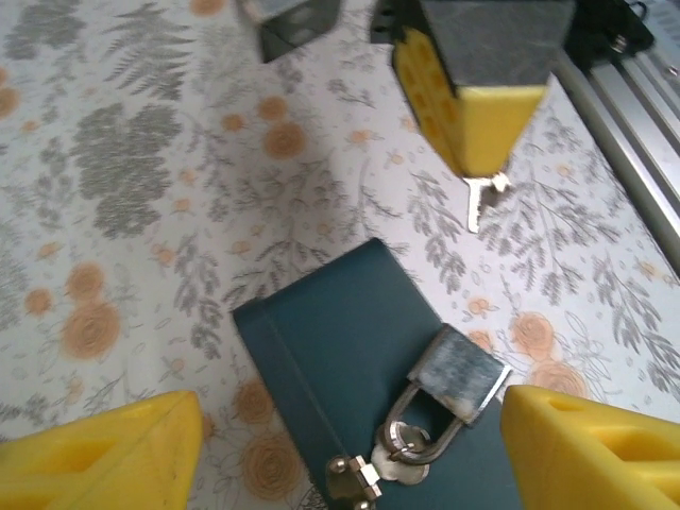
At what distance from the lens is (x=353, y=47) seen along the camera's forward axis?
1.346ft

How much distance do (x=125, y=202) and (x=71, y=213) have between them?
4.9cm

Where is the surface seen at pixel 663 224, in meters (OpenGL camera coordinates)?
(0.243, 0.024, -0.311)

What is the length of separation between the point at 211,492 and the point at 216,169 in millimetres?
251

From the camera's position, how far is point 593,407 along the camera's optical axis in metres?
0.077

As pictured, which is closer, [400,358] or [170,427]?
[170,427]

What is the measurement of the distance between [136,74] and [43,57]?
4.61 inches

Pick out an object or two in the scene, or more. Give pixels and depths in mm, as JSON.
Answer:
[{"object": "blue box", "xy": [340, 340], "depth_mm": 171}, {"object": "key", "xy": [477, 204], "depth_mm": 180}, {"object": "hasp", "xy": [351, 476], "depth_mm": 146}, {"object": "padlock", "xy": [457, 372], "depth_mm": 149}]

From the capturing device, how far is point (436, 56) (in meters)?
0.150

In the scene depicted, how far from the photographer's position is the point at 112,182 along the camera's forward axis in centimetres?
36.9

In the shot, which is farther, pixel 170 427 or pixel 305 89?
pixel 305 89

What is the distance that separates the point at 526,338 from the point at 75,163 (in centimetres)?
41.3

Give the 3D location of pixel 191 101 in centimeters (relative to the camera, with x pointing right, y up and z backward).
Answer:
(-14.7, 15.0, -39.9)

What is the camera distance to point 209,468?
0.271m

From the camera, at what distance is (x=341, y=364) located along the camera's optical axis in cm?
16.7

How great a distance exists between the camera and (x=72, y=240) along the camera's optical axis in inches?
13.71

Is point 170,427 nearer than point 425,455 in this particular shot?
Yes

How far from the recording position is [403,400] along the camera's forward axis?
15.5cm
